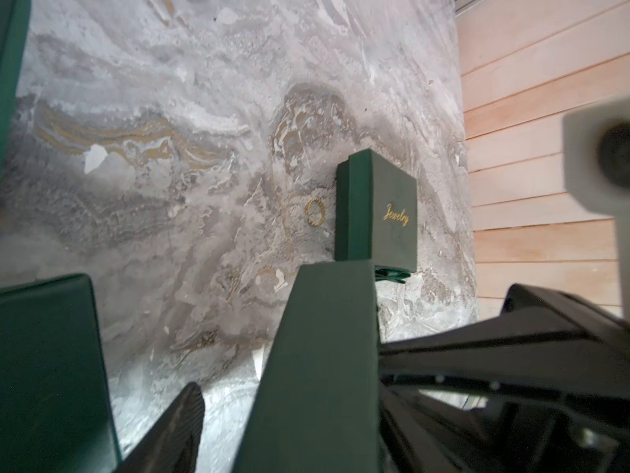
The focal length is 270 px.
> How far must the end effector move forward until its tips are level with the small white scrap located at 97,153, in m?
0.054
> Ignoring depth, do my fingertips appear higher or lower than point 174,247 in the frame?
lower
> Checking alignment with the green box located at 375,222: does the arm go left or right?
right
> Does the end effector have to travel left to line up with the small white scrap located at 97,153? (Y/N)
Y
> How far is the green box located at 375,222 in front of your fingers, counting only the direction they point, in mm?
120
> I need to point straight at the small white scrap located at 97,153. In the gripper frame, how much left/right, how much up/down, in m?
left 0.079; up 0.069
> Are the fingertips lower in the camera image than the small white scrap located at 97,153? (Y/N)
Y
